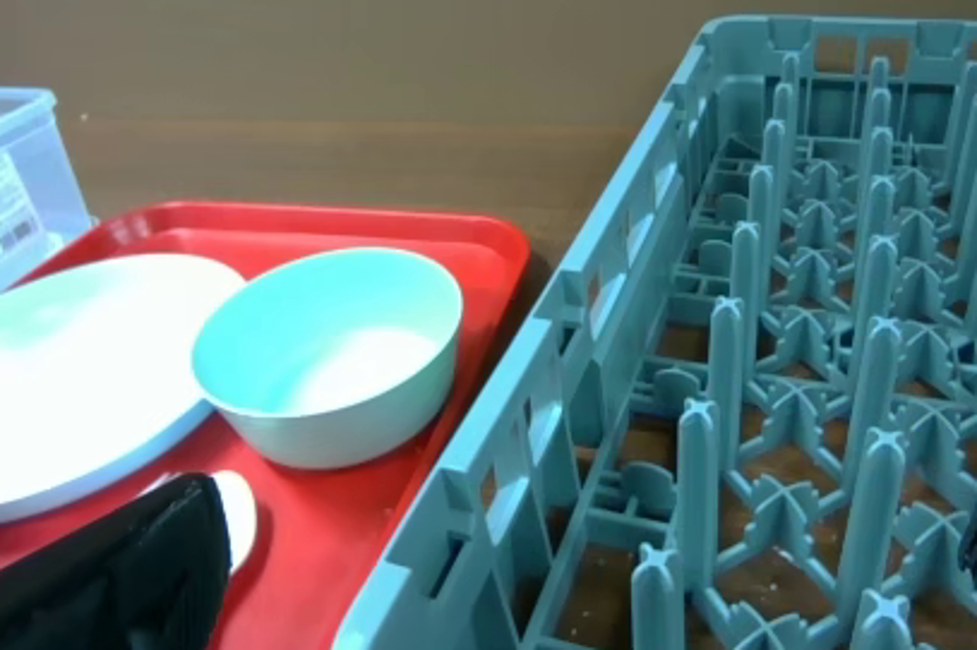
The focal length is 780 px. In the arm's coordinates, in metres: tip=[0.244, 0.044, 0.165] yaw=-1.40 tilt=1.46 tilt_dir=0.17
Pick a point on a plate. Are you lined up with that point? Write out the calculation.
Plate: pixel (6, 387)
Going straight down, the gripper lands: below the image
Offset right in the image ≈ -0.314 m
Offset up in the image ≈ 0.233 m
Image right, in the arm's axes = (cos(yaw), sin(yaw)) = (cos(-1.40), sin(-1.40)) = (0.170, -0.985)
Image up, in the arm's axes = (-sin(yaw), cos(yaw)) = (0.985, 0.170)
Move = offset right · image right + offset up · image up = -0.314 · (0.170, -0.985) + 0.233 · (0.985, 0.170) = (0.176, 0.349) m
Goal = tip + move = (0.244, 0.044) + (0.176, 0.349) = (0.420, 0.393) m
Length of the move = √(0.176² + 0.349²) = 0.391 m
Lined up (within 0.02 m)? 0.391 ≥ 0.02, so no
